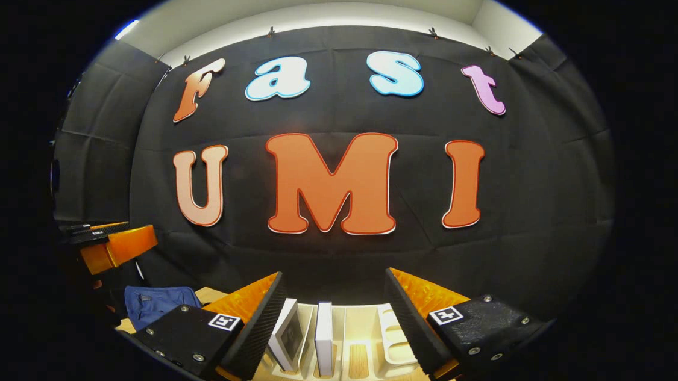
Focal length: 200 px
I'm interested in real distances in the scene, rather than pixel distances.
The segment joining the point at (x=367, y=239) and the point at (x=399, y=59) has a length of 72.5 centimetres.
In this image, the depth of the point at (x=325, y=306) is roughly 35.3 centimetres.
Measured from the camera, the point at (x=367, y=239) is 51.6 centimetres away.
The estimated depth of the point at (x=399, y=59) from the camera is 53.8 centimetres.
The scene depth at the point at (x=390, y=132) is 49.9 centimetres.
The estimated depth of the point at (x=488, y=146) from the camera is 48.8 centimetres.
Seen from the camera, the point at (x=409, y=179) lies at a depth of 49.0 centimetres.
